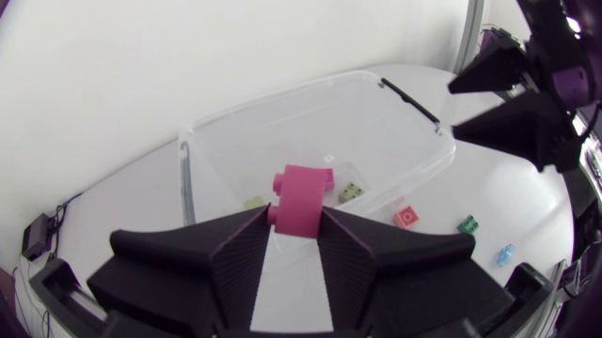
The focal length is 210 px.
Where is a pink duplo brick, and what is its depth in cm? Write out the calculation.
Pixel: (301, 196)
Edges: (295, 236), (306, 166)
Span in pixels = √((306 - 295)² + (236 - 166)²) = 71 px
True span ≈ 3.4 cm
Distance from the camera = focal length × true span / span in pixels = 210 × 3.4 / 71 = 10.1 cm
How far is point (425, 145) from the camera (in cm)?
22.5
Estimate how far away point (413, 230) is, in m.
0.295
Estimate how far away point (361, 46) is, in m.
0.629
